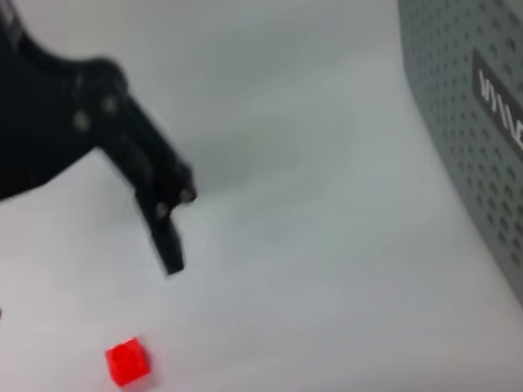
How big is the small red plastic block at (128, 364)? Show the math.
Physical span ≈ 1.7 cm
Edges: (119, 344), (135, 378)
Span in pixels = sqrt((135 - 119)^2 + (378 - 344)^2) = 38 px
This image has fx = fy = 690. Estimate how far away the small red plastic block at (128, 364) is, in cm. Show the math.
Distance from the camera = focal length * physical span / span in pixels = 690 * 1.7 / 38 = 30.9 cm
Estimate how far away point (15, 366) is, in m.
0.331
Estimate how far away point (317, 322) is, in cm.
31.0
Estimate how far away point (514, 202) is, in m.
0.253
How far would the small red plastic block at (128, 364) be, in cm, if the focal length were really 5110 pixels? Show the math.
Distance from the camera = focal length * physical span / span in pixels = 5110 * 1.7 / 38 = 228.6 cm
